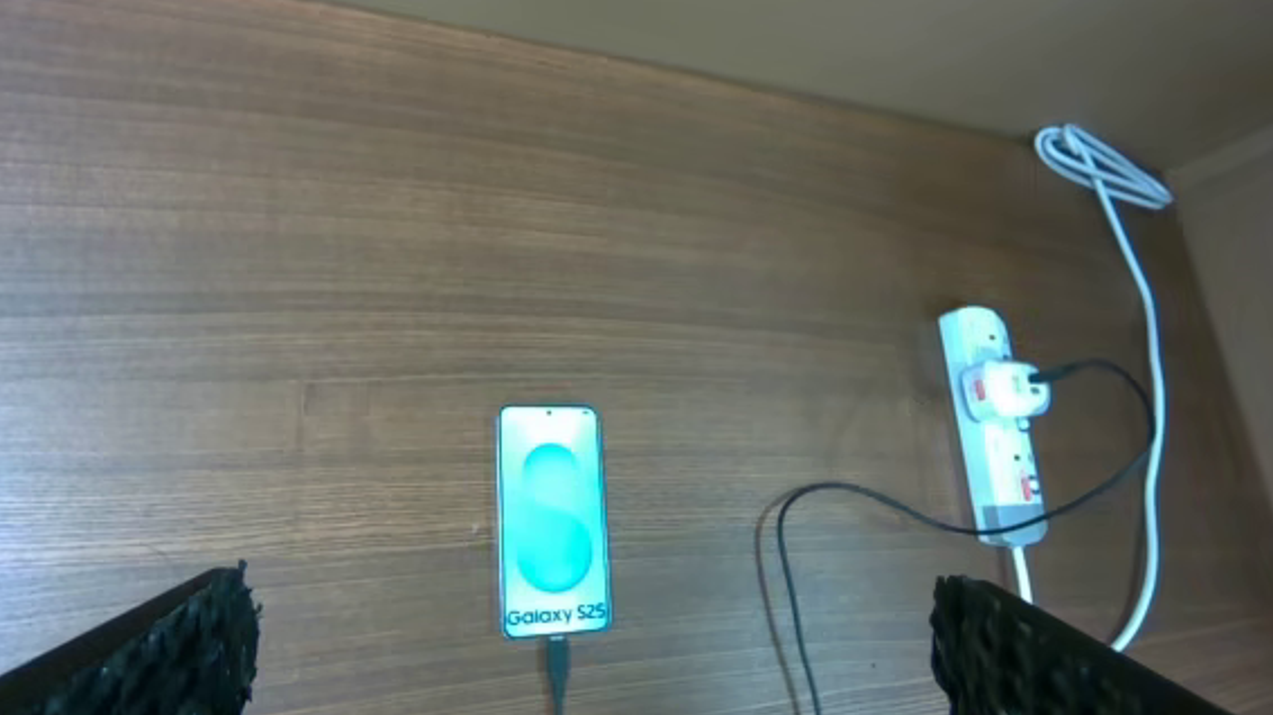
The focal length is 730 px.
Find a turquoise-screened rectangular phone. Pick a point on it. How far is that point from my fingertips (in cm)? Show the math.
Where the fingertips would meet: at (601, 612), depth: about 9.5 cm
Turquoise-screened rectangular phone: at (554, 569), depth: about 46.3 cm
Ahead = object depth - fingertip depth = 46.3 - 9.5 = 36.8 cm
Right of the fingertips: about -3.4 cm
Down from the fingertips: about 10.3 cm
Total distance = sqrt(ahead^2 + right^2 + down^2) = sqrt(36.8^2 + (-3.4)^2 + 10.3^2) = 38.4 cm
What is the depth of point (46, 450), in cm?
38.7
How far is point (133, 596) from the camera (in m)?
0.383
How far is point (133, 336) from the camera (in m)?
0.418
